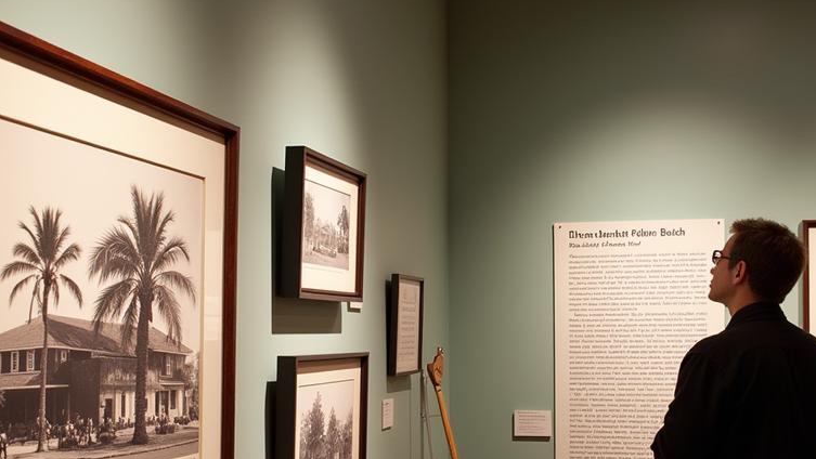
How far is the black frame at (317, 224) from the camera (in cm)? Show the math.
Endpoints: (324, 154), (318, 300)
Real size ≈ 36.9 cm
Apparent size = sqrt((324 - 318)^2 + (300 - 154)^2) = 146 px
Focal length ≈ 1050 px
Depth = focal length * real size / apparent size = 1050 * 36.9 / 146 = 265.4 cm
